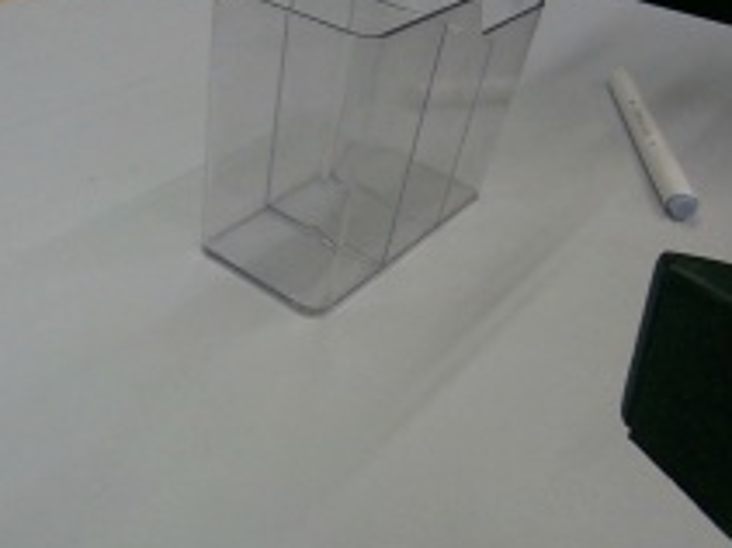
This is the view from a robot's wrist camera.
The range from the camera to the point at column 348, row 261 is 27.0 cm.
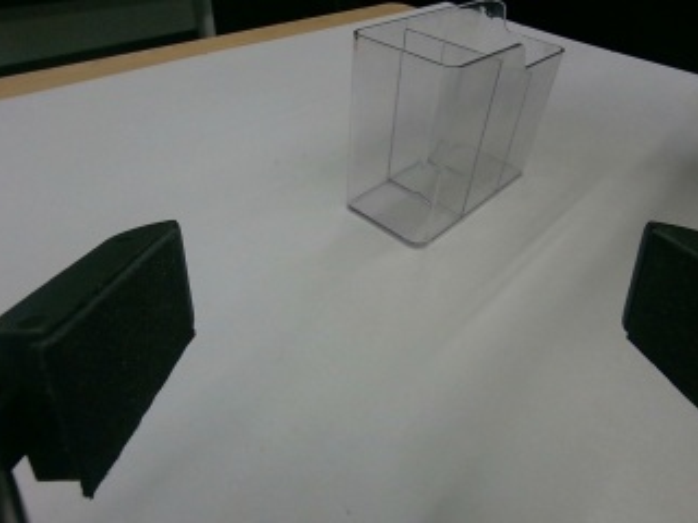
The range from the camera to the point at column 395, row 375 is 20.5 cm.
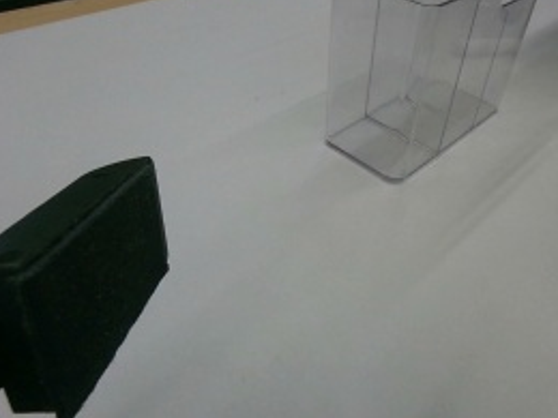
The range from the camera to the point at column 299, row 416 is 17.3 cm.
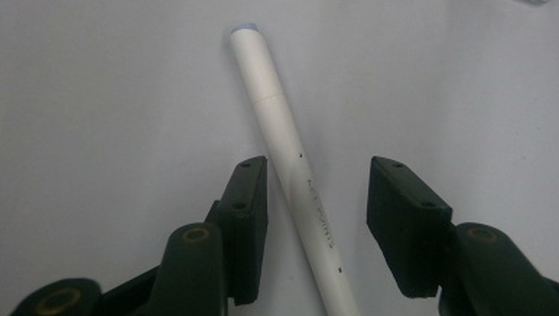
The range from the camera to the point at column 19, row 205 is 11.6 cm.
